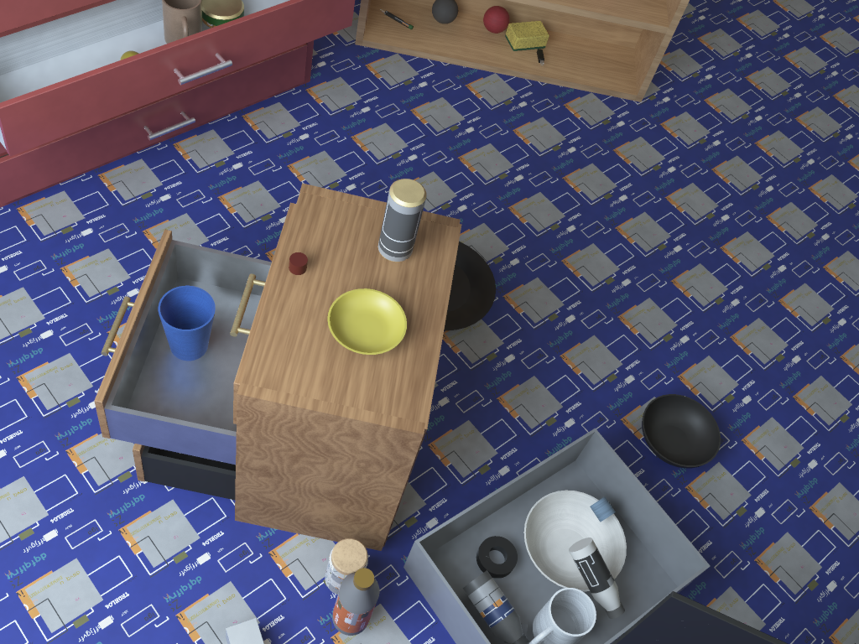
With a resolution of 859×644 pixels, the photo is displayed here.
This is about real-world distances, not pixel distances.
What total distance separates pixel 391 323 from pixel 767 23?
188.3 centimetres

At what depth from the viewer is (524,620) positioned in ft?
5.273

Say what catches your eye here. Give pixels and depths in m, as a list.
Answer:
- can [402,220]: 1.356 m
- cylinder [298,263]: 1.381 m

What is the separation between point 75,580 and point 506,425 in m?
0.799

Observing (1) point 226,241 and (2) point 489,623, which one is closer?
(2) point 489,623

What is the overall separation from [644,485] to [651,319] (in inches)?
15.41

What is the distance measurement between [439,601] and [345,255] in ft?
1.919

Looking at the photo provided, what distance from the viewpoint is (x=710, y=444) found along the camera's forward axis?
1845 mm

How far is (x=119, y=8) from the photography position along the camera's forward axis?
1780 mm

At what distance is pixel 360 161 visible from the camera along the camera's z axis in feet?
7.005

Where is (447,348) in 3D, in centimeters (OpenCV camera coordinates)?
(3.6, 5.2, 189.3)

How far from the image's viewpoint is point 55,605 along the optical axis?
149.3cm

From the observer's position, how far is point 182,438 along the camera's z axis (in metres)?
1.463

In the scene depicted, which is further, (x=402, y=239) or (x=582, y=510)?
(x=582, y=510)

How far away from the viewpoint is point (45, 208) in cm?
191.4

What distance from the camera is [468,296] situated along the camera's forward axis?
1970mm

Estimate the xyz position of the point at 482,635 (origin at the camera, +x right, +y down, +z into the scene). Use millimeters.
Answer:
(82, 480, 1462)
